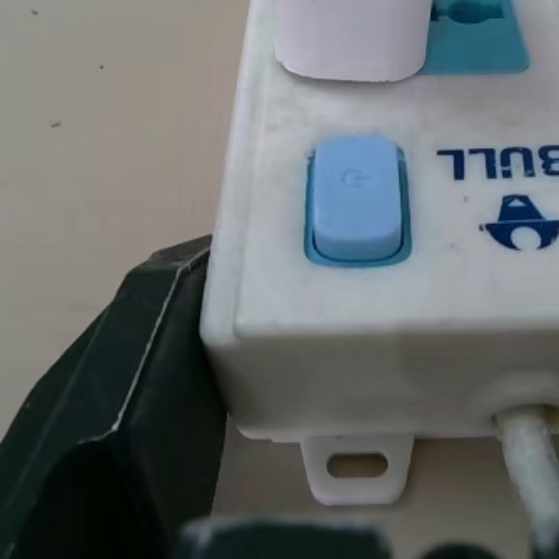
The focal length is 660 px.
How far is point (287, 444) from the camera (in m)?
0.10
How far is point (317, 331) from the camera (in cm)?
7.1
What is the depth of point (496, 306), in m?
0.07
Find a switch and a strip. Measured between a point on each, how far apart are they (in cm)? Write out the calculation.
Switch: at (356, 202), depth: about 7.8 cm
Strip: at (516, 212), depth: about 8.1 cm
Offset across the image: about 2.0 cm
Depth offset = 8.1 - 7.8 = 0.3 cm
Total distance = sqrt(offset across the image^2 + depth offset^2) = sqrt(2.0^2 + 0.3^2) = 2.0 cm
